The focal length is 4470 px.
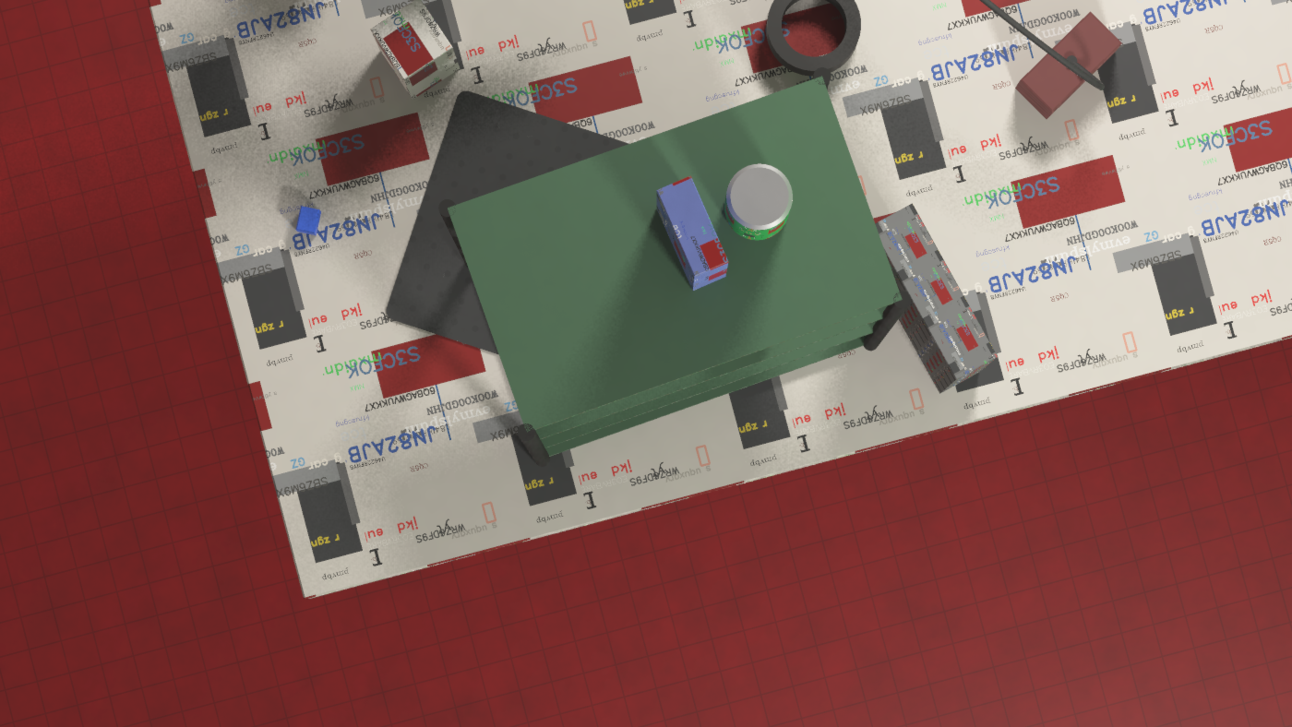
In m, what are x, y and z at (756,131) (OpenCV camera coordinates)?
(0.113, -0.237, 4.560)

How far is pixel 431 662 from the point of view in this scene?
5.973m

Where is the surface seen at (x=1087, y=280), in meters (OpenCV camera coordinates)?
(0.516, -0.096, 5.217)

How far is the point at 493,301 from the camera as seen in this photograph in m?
4.550

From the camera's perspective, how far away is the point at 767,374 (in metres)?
5.196

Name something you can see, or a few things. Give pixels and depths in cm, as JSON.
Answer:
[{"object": "box", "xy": [933, 303], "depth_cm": 493.1}]

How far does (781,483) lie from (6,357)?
3.456ft

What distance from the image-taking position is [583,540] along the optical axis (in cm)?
598.3

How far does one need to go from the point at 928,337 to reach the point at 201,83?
925mm

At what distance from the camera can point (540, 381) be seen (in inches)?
178.92

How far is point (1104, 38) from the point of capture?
5158 mm

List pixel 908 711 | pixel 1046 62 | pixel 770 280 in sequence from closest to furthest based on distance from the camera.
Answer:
pixel 770 280
pixel 1046 62
pixel 908 711

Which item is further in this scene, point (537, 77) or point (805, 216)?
point (537, 77)

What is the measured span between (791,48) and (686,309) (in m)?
0.721

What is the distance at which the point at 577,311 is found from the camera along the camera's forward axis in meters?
4.549

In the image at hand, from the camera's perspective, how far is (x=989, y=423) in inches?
235.91

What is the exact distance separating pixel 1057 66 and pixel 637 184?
0.786m

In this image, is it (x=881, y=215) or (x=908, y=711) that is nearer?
(x=881, y=215)
